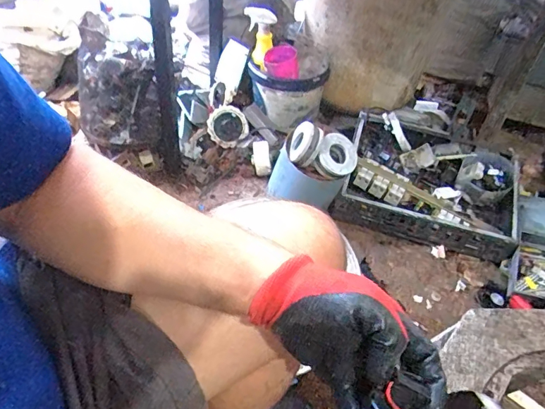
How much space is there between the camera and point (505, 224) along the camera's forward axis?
108.9cm

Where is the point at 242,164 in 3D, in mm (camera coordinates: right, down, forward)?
(-81, -106, 1142)

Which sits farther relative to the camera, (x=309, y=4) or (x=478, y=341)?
(x=309, y=4)

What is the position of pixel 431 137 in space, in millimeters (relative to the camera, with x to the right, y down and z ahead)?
(435, -183, 1171)

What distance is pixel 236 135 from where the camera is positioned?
1.15 meters

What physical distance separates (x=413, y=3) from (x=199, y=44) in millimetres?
588

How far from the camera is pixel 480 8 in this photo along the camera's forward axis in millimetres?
1403

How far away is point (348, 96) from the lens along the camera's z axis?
1.26 meters

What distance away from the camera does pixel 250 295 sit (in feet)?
1.08

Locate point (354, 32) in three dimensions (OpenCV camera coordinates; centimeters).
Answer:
(20.6, -43.4, 107.5)

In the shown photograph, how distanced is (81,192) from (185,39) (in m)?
0.78

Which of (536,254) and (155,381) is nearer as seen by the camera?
(155,381)

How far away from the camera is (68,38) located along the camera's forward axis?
126.2 centimetres

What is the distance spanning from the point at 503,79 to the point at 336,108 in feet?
2.00

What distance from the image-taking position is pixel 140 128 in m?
1.07

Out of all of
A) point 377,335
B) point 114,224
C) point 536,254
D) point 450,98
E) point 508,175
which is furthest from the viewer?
point 450,98

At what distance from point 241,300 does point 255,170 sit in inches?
32.26

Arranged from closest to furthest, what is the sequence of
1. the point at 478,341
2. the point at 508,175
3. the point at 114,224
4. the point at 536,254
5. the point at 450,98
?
1. the point at 114,224
2. the point at 478,341
3. the point at 536,254
4. the point at 508,175
5. the point at 450,98

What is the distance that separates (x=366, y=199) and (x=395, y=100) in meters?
0.41

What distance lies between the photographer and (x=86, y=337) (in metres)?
0.35

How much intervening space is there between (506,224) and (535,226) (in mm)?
80

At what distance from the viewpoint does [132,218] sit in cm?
33.9

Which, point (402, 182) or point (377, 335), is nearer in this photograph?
point (377, 335)
